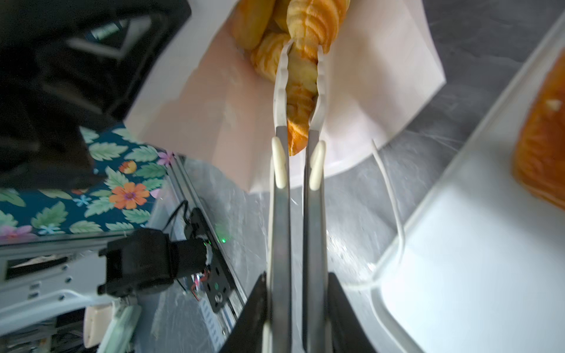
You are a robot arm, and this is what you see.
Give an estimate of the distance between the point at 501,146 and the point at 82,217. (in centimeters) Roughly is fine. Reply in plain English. From the point at 501,146 to the point at 82,217 it is 85 centimeters.
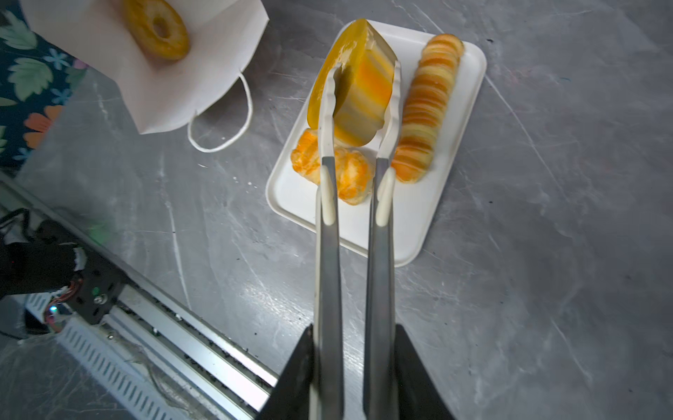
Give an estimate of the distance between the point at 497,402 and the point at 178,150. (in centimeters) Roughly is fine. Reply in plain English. From the point at 497,402 to the point at 178,150 it is 54 centimeters.
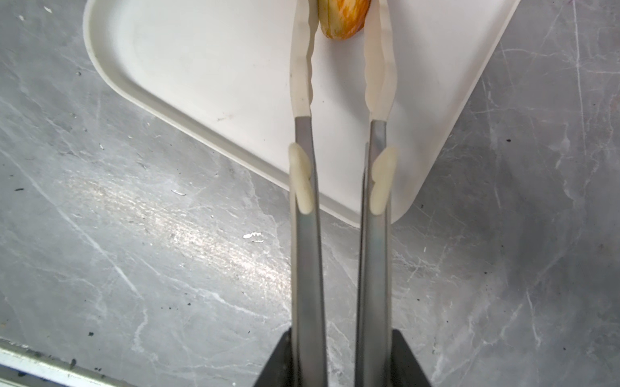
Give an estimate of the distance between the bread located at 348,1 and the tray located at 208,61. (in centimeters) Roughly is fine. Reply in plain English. From the bread located at 348,1 to the tray located at 208,61 it is 9 centimeters.
